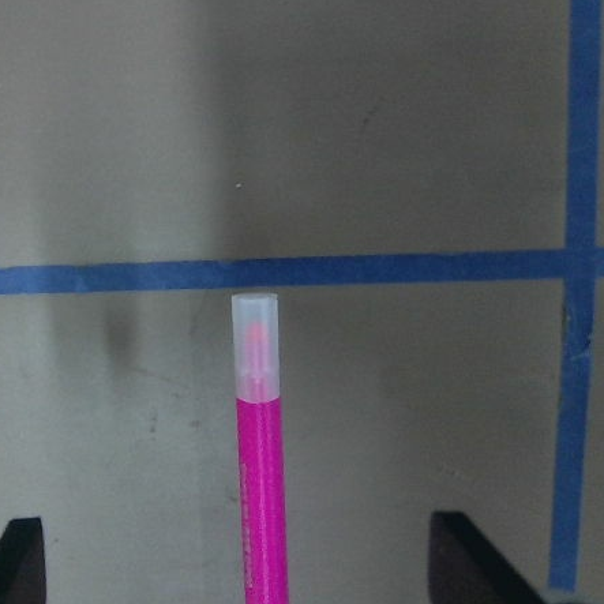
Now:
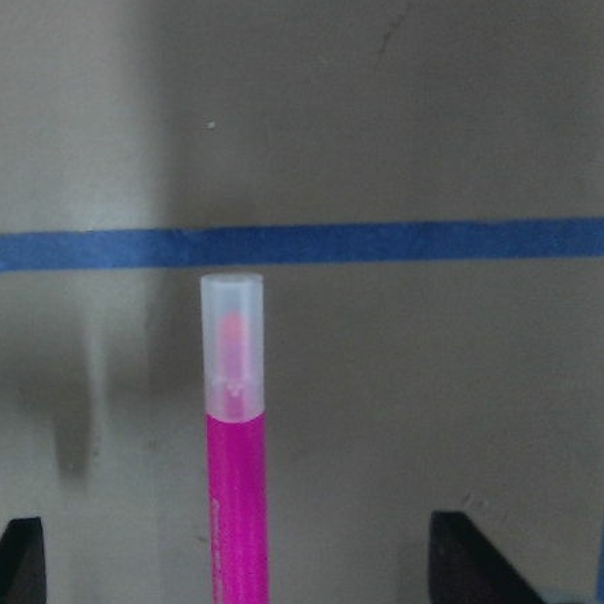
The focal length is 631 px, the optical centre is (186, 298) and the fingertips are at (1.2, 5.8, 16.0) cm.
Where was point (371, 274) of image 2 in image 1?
[360, 294]
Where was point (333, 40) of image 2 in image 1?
[326, 123]
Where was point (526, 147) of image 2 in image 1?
[474, 199]
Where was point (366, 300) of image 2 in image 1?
[357, 313]
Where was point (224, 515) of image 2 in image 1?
[251, 475]
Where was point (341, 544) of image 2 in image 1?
[345, 502]
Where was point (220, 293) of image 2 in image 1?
[246, 307]
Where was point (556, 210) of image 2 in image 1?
[499, 245]
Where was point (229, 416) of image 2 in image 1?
[253, 398]
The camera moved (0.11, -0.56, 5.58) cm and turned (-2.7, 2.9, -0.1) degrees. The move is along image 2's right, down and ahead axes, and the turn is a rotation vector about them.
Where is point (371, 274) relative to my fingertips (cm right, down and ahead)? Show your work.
In image 1: (360, 294)
Lens distortion: small
With the camera's turn undone = (360, 294) rotated by (2.7, -2.9, 0.1) degrees = (326, 265)
Disparity in x = 326 − 371 = -45 px
Pixels from centre = 326 − 186 = 140 px
Depth = (focal length × move right − pixels from centre × move ahead) / disparity = (631 × 0.11 − 140 × 5.58) / (-45) = (69.41 − 781.2) / (-45) = -711.79 / (-45) = 15.8 cm
Right of the camera = (x − centre x) × depth / focal length = (371 − 186) × 15.8 / 631 = 4.6 cm
Down from the camera = (y − centre y) × depth / focal length = (274 − 298) × 15.8 / 631 = -0.6 cm
From the fingertips = (right, down, depth) − fingertips = (4.6, -0.6, 15.8) − (1.2, 5.8, 16.0) = (3.4, -6.4, -0.2) cm
Between the fingers? no
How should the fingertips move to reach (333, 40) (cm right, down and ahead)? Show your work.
In image 1: (326, 123)
Lens distortion: small
With the camera's turn undone = (326, 123) rotated by (2.7, -2.9, 0.1) degrees = (295, 93)
Disparity in y = 93 − 40 = 53 px
Pixels from centre = 93 − 298 = -205 px
Depth = (focal length × move down − pixels from centre × move ahead) / disparity = (631 × (-0.56) − (-205) × 5.58) / 53 = (-353.36 − (-1143.9)) / 53 = 790.54 / 53 = 14.9 cm
Right of the camera = (x − centre x) × depth / focal length = (333 − 186) × 14.9 / 631 = 3.5 cm
Down from the camera = (y − centre y) × depth / focal length = (40 − 298) × 14.9 / 631 = -6.1 cm
From the fingertips = (right, down, depth) − fingertips = (3.5, -6.1, 14.9) − (1.2, 5.8, 16.0) = (2.3, -11.9, -1.1) cm
Between the fingers? no
